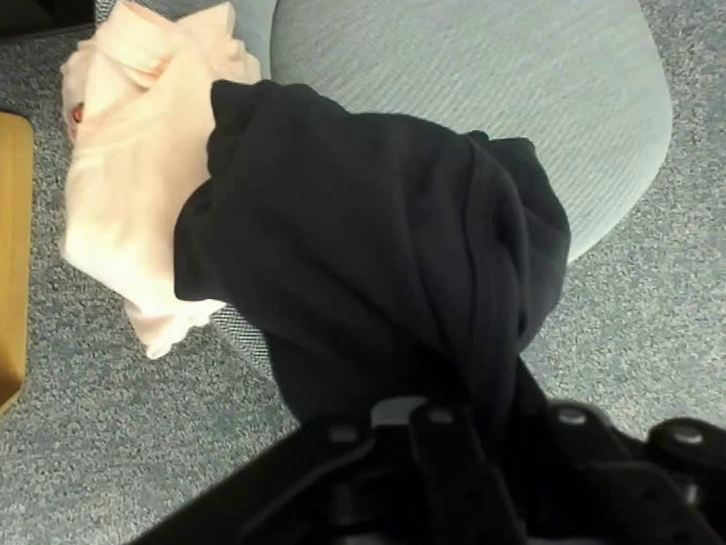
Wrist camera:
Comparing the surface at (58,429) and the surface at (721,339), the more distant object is the surface at (721,339).
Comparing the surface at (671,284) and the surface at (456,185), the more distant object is the surface at (671,284).
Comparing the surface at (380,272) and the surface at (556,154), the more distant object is the surface at (556,154).
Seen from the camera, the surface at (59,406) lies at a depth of 1167 millimeters.
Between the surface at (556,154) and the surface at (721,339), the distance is 826 millimeters.
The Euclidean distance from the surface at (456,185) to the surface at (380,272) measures 23 millimeters.
